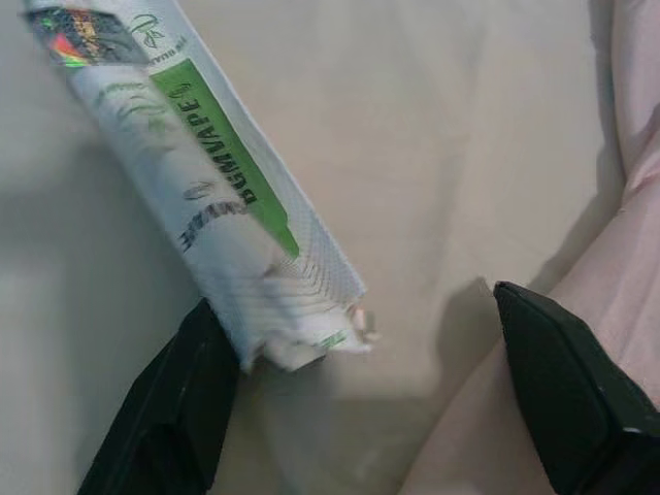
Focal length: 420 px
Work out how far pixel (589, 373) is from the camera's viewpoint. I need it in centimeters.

~7.0 cm

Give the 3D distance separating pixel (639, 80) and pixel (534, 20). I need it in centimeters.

~4.8 cm

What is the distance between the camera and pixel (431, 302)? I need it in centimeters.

~11.0 cm

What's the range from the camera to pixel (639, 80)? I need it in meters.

~0.152 m

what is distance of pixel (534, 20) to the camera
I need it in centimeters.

~17.2 cm

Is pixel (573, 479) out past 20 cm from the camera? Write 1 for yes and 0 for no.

0

